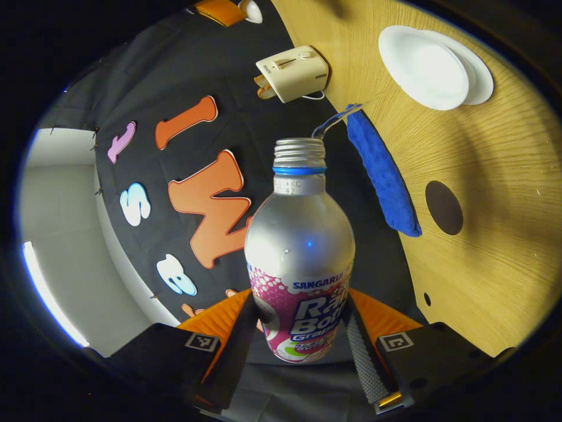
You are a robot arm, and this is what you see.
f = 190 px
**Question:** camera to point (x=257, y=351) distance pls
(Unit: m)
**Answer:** 0.711 metres from the camera.

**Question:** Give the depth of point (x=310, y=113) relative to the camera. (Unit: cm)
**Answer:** Its depth is about 51.8 centimetres.

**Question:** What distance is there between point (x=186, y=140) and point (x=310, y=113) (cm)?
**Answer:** My estimate is 47.1 centimetres.

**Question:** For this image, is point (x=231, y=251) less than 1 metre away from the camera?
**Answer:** yes

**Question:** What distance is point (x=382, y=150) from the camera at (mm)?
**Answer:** Approximately 332 millimetres.

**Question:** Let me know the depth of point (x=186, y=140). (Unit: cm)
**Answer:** 61.4 centimetres.

